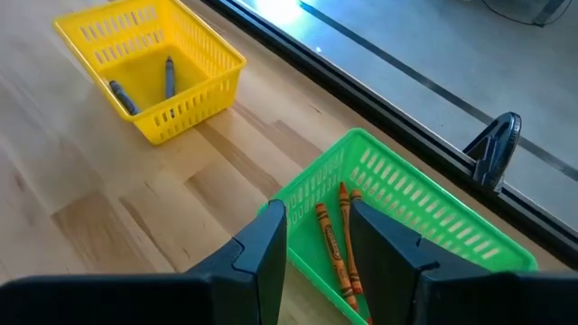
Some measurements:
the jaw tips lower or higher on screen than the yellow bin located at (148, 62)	lower
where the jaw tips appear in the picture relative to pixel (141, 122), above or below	below
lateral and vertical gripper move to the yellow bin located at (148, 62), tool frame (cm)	left by 17, up by 5
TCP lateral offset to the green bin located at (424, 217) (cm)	right by 9
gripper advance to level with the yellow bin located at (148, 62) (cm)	25
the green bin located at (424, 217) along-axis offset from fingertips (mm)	104
